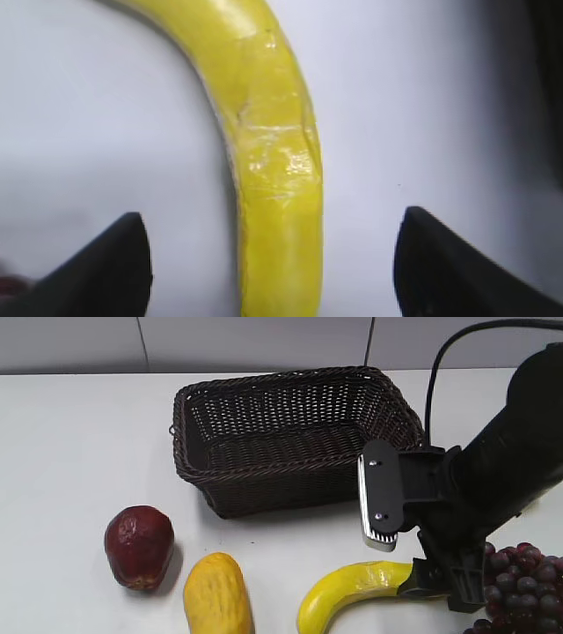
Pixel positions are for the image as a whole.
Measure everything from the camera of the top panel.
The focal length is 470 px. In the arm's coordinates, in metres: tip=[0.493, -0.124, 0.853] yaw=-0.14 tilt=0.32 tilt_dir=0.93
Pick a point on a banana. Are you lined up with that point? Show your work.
Banana: at (261, 140)
Going straight down, the gripper lands at: (258, 214)
Offset right in the image ≈ 0.002 m
Offset up in the image ≈ 0.024 m
Image right, in the arm's axes = (cos(yaw), sin(yaw)) = (cos(-0.14), sin(-0.14)) = (0.990, -0.140)
Image up, in the arm's axes = (-sin(yaw), cos(yaw)) = (0.140, 0.990)
Move = offset right * image right + offset up * image up = 0.002 * (0.990, -0.140) + 0.024 * (0.140, 0.990) = (0.005, 0.023) m
New position = tip + move = (0.493, -0.124) + (0.005, 0.023) = (0.498, -0.101) m
Length of the move = sqrt(0.005^2 + 0.023^2) = 0.024 m
Lined up (within 0.02 m)? 0.024 >= 0.02, so no
